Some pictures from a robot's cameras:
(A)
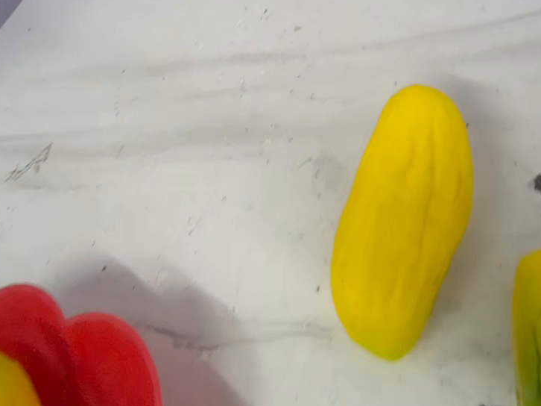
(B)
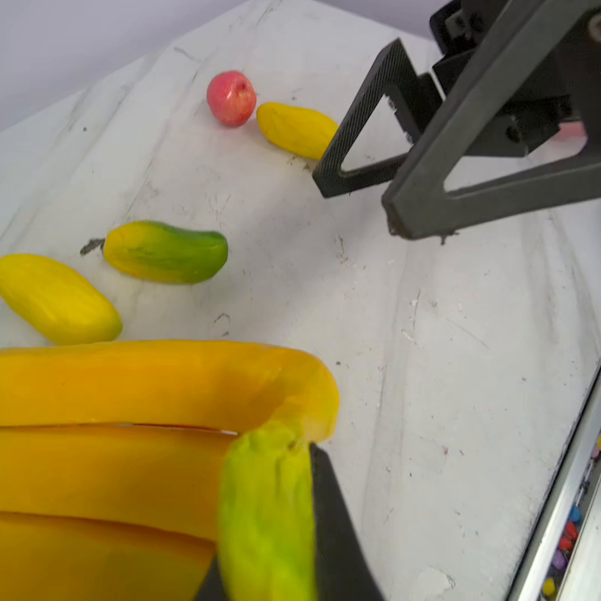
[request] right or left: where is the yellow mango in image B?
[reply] left
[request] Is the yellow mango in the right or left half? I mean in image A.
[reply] right
